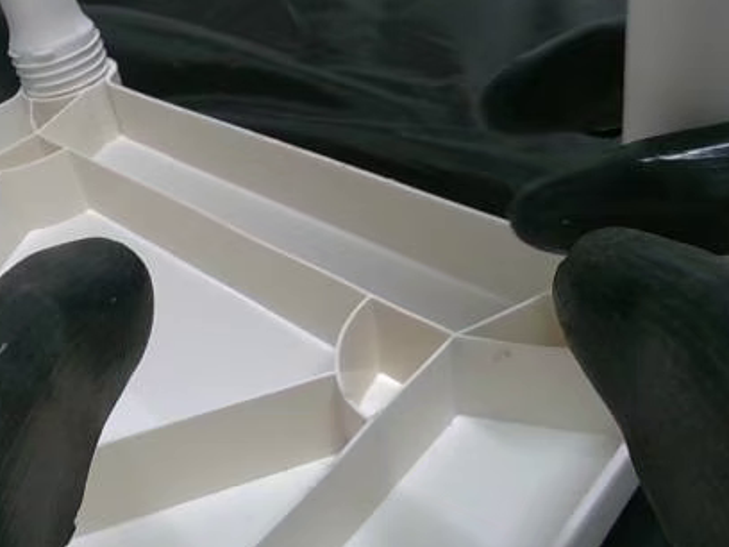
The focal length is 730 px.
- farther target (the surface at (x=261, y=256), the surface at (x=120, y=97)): surface at (x=120, y=97)
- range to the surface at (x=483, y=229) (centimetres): 23.6
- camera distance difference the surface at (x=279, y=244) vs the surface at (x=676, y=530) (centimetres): 20.9
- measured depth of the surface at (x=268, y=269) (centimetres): 26.1
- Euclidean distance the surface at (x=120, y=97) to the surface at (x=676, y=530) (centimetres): 34.7
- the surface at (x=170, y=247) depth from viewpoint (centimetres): 30.3
